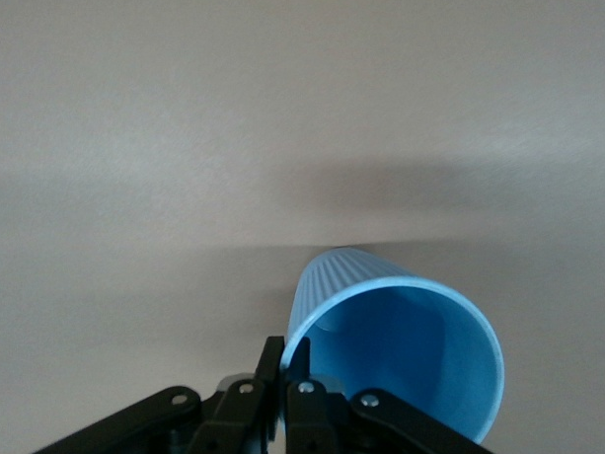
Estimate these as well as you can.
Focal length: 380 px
Which lies at the greater depth: pixel x=373, y=427 or pixel x=456, y=5? Tell me briefly.
Answer: Pixel x=456, y=5 is more distant.
In three-dimensional space, how far apart are pixel x=401, y=437 and pixel x=456, y=5? Roughly is fine. Tell me briefly.
Answer: 219 mm
Let me know whether pixel x=108, y=221 is farther from the camera than 180 mm.
Answer: yes
Checking: how far is pixel x=569, y=432 from pixel x=490, y=347? Roughly is fine. Tell me briefly.
Answer: Best guess: 188 mm.
how far is it pixel x=174, y=420 to pixel x=373, y=427
Roughly is fine. Tell me briefly.
Answer: Roughly 54 mm in a straight line.
